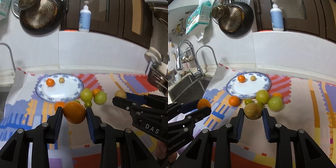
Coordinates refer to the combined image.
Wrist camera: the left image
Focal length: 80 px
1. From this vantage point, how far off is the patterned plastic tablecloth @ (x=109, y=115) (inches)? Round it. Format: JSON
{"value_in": 11}
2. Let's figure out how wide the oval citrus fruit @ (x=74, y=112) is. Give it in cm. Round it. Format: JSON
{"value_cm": 3}
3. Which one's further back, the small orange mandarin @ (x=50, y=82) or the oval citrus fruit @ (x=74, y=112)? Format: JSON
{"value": "small orange mandarin"}
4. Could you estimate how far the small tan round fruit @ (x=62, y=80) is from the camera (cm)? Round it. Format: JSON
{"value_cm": 40}
